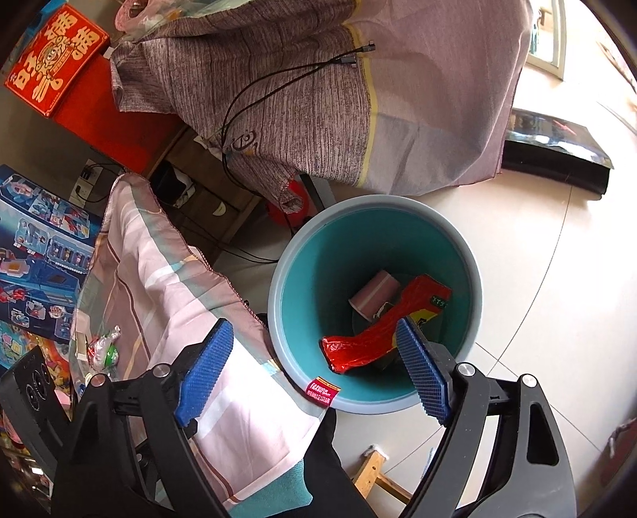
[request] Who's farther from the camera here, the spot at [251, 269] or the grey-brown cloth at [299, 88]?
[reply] the spot at [251, 269]
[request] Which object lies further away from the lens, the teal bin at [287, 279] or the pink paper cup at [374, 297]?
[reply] the pink paper cup
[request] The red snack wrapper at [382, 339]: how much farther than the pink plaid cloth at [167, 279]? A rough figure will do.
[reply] 55 millimetres
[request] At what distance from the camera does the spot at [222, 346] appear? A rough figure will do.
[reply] 104 millimetres
